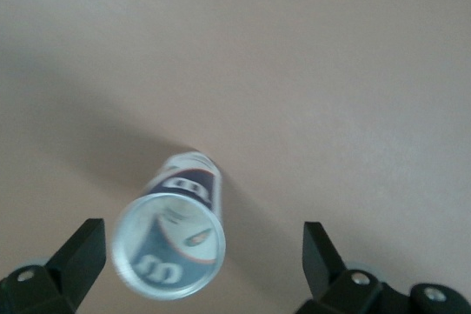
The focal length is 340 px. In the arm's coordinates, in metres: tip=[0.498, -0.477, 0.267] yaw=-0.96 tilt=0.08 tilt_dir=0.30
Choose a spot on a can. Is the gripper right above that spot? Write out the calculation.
Can: pixel (168, 244)
Spot straight below the gripper: (211, 180)
Gap right in the picture: about -0.033 m
Gap up in the picture: about -0.039 m
Picture right, in the arm's axes = (cos(yaw), sin(yaw)) = (cos(-0.96), sin(-0.96)) = (0.574, -0.819)
Picture up, in the arm's axes = (-sin(yaw), cos(yaw)) = (0.819, 0.574)
Move = gap right * picture right + gap up * picture up = -0.033 * (0.574, -0.819) + (-0.039) * (0.819, 0.574) = (-0.051, 0.005) m
Target = tip + move = (0.498, -0.477) + (-0.051, 0.005) = (0.447, -0.472) m
Length of the move = sqrt((-0.051)^2 + 0.005^2) = 0.051 m
Lined up (within 0.02 m)? 0.051 >= 0.02, so no
